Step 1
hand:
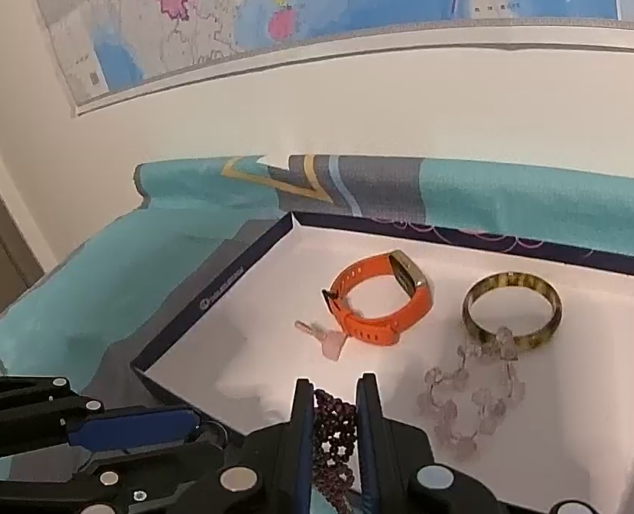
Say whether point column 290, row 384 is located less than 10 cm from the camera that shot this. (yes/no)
No
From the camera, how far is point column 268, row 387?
27.0 cm
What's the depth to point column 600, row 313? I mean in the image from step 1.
23.6 cm
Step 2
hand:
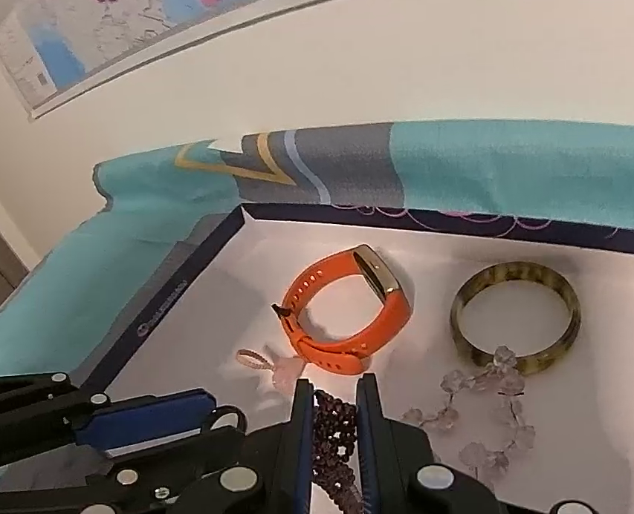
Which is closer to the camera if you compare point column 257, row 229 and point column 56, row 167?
Point column 257, row 229
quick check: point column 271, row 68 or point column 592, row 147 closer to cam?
Point column 592, row 147
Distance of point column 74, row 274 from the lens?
42.3 cm
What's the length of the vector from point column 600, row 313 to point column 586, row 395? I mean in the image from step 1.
6.3 cm
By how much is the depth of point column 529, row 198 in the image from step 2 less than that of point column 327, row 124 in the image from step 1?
16.0 cm
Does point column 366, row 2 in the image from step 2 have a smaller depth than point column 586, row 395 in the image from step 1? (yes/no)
No
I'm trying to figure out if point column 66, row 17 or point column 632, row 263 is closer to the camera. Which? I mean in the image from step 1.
Point column 632, row 263
